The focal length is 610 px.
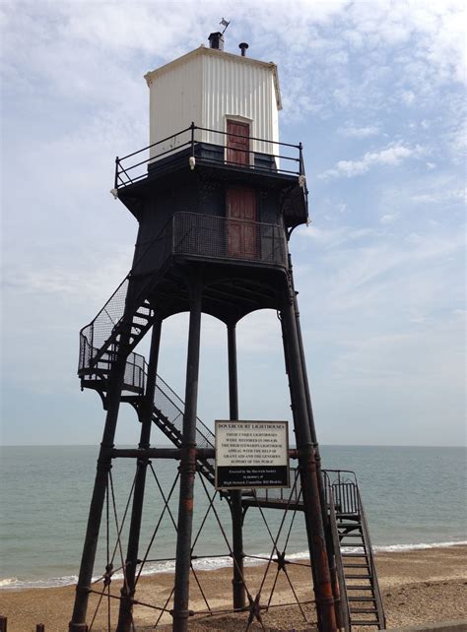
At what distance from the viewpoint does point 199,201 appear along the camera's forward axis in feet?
54.0

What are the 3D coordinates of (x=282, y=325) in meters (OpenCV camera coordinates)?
(1.33, 0.26, 16.67)

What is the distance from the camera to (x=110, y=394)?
17156 mm

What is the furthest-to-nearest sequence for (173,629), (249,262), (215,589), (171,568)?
(171,568) → (215,589) → (249,262) → (173,629)

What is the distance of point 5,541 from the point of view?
47.7 meters

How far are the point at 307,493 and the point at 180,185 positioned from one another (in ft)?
29.1

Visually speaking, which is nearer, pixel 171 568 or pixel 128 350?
pixel 128 350

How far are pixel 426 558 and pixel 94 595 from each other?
22040 millimetres

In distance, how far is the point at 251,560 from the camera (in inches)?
1563

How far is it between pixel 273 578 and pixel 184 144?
2430cm

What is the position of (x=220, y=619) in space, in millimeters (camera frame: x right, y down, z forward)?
(-421, 9626, 19359)

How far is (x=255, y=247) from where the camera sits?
1633cm

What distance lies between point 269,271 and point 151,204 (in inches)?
164

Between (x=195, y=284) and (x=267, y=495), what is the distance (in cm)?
813

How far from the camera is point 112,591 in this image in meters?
28.9

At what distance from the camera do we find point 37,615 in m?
24.6

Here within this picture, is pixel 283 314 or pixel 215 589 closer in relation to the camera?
pixel 283 314

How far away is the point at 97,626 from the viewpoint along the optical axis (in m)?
21.3

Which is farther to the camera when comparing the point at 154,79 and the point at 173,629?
the point at 154,79

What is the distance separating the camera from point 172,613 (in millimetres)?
13359

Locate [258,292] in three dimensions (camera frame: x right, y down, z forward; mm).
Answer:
(755, -696, 18375)

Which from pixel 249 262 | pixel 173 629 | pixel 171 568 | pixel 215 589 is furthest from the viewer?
pixel 171 568

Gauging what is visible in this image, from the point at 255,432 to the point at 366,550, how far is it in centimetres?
541
